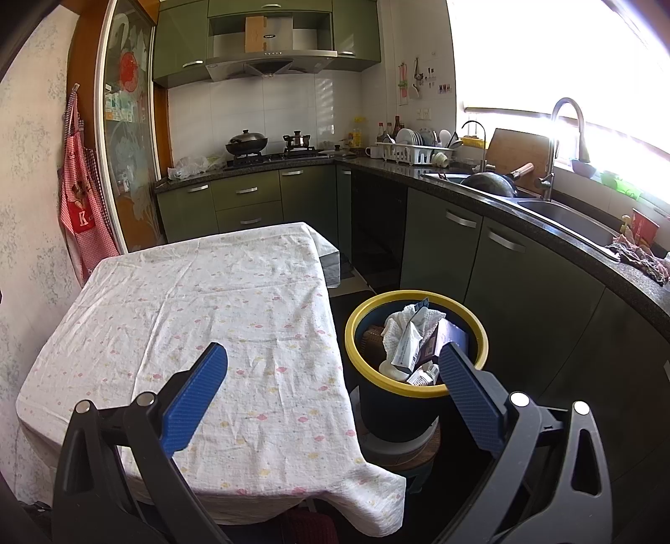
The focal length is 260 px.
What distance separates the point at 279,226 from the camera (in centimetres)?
61.8

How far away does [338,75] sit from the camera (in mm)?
1820

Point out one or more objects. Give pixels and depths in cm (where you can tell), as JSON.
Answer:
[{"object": "counter", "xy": [520, 217], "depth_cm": 50.1}, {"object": "bench", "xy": [201, 301], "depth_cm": 40.0}, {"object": "trash", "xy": [413, 339], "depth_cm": 35.8}, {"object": "window", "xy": [565, 55]}]

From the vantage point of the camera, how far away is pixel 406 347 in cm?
34.8

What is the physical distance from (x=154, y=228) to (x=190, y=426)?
1.789m

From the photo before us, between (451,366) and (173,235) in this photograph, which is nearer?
(451,366)

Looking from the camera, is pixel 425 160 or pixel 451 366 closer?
pixel 451 366

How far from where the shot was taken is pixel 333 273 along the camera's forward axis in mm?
771

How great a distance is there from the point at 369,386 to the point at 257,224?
159.9 cm

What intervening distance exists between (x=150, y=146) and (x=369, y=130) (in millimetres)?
1781

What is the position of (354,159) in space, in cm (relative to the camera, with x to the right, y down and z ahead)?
(14.7, -75.2, 156.9)

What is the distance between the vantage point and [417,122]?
1.517 m

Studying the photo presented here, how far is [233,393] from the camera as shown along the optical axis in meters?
0.249

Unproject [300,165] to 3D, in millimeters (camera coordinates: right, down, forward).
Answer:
(-216, -745, 1638)

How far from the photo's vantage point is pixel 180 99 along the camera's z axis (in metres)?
1.511

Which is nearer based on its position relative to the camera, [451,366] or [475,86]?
[451,366]

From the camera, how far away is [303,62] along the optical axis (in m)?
1.443

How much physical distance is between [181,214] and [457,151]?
1821mm
